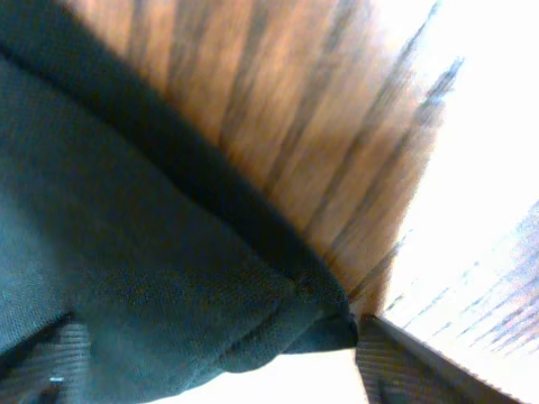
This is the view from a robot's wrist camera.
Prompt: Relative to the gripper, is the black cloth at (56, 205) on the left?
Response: Yes

